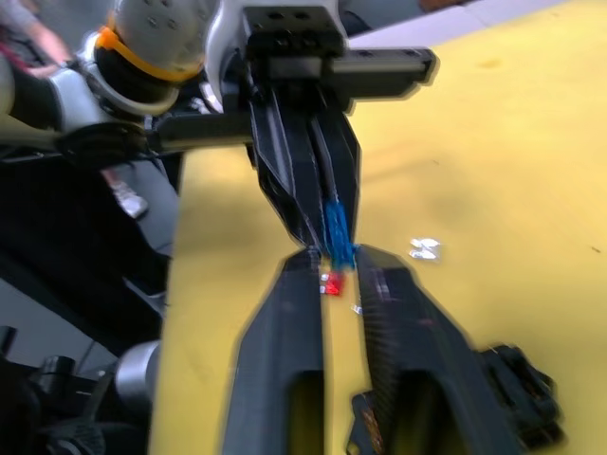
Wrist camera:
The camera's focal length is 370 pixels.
the spot at (x=316, y=147) depth:
13cm.
measured distance the spot at (x=285, y=170) to the spot at (x=312, y=15):
7cm.
depth at the spot at (x=285, y=170):
12cm.
the spot at (x=134, y=395) camera range:
35cm.
the spot at (x=316, y=147) distance from the spot at (x=477, y=348):
16cm.
the spot at (x=312, y=15) depth:
14cm.
direct distance the spot at (x=189, y=362)–the spot at (x=278, y=14):
22cm.
